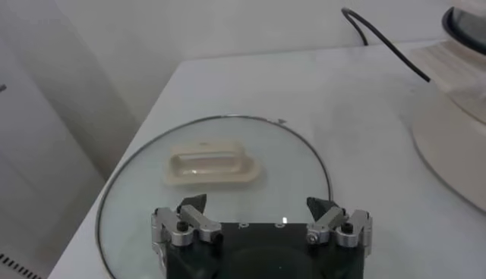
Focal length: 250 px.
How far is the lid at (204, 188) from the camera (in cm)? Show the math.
True size ≈ 28.8 cm
Opposite edges: (96, 229), (313, 148)
Apparent size = √((313 - 96)² + (229 - 148)²) = 232 px
Distance = focal length × true size / apparent size = 250 × 28.8 / 232 = 31.0 cm
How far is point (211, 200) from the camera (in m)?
0.300
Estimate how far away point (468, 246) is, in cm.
23.1
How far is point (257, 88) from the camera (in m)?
0.488
